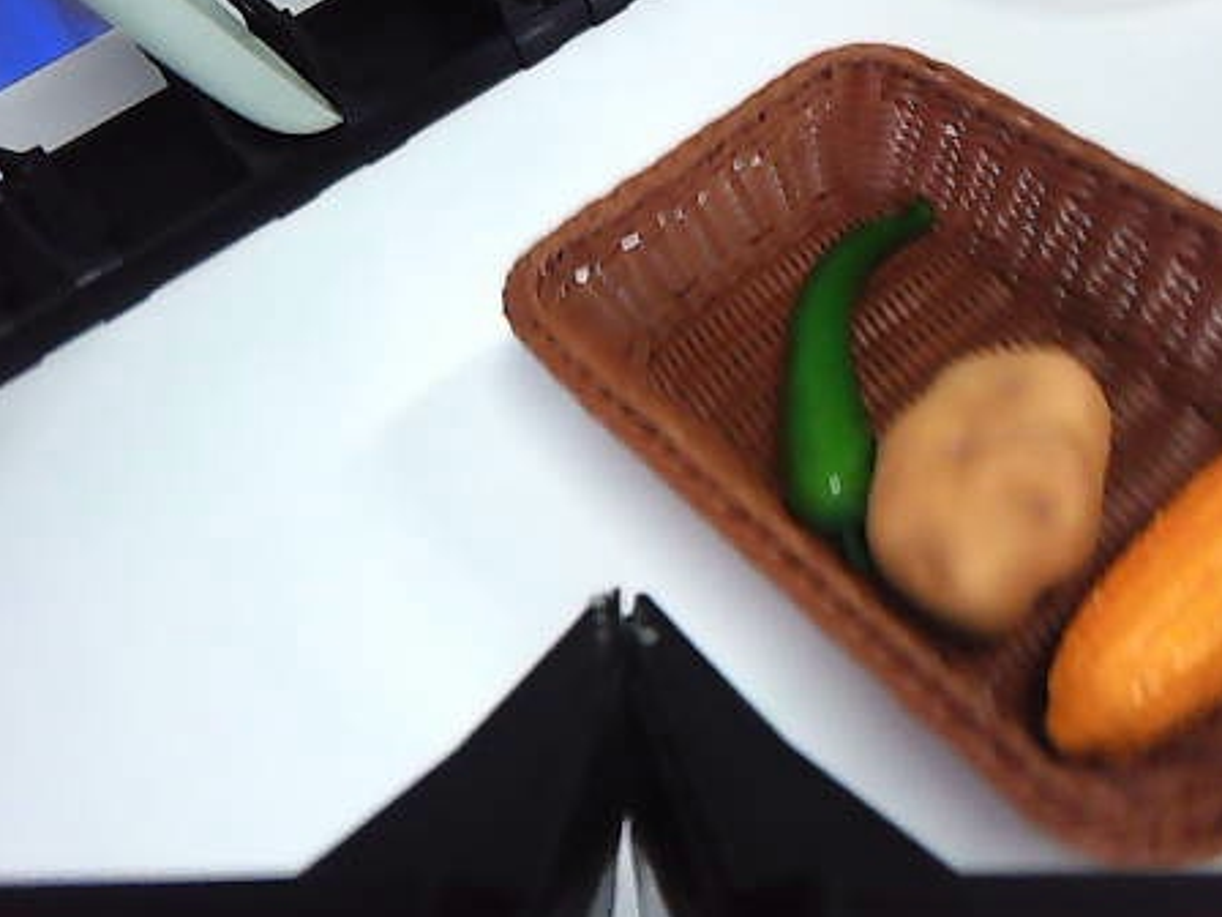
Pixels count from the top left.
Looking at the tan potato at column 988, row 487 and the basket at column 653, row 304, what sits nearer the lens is the tan potato.
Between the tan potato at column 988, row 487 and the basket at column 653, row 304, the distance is 0.170 metres.
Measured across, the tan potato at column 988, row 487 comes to 0.084 metres.
